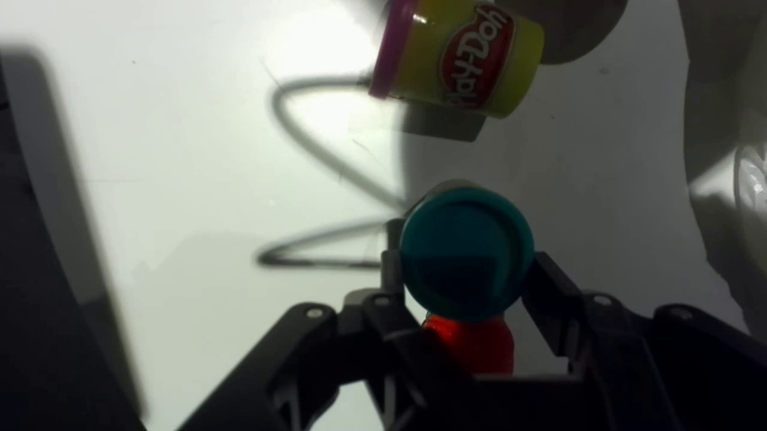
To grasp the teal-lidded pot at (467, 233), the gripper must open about 4.8 cm.
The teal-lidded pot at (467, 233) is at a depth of 16.1 cm.
